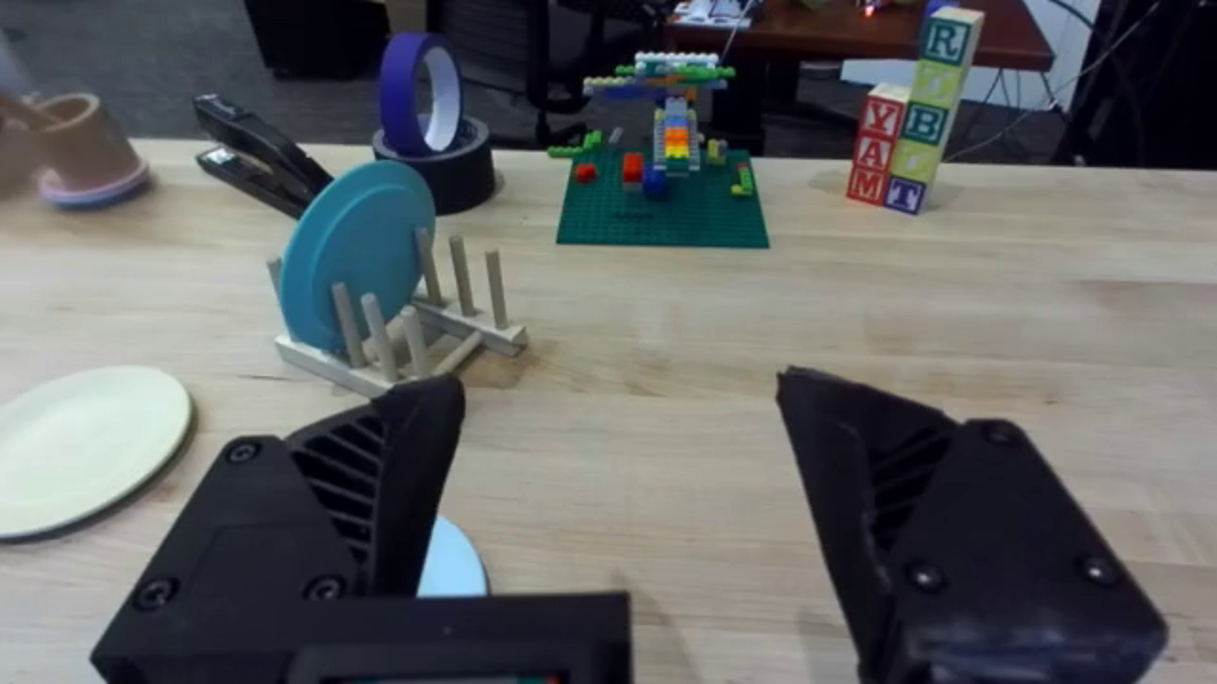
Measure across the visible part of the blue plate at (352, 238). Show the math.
Actual span ≈ 11.0 cm
Edge pixels: (312, 344), (402, 164)
Span in the image = sqrt((402 - 312)^2 + (344 - 164)^2) = 201 px
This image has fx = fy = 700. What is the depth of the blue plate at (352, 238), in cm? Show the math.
Depth = focal length * actual span / span in the image = 700 * 11.0 / 201 = 38.3 cm
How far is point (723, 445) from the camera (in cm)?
37.3
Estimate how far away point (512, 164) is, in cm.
62.7
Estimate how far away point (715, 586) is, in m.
0.310
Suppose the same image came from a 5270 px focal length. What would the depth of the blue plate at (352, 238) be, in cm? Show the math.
Depth = focal length * actual span / span in the image = 5270 * 11.0 / 201 = 288.4 cm
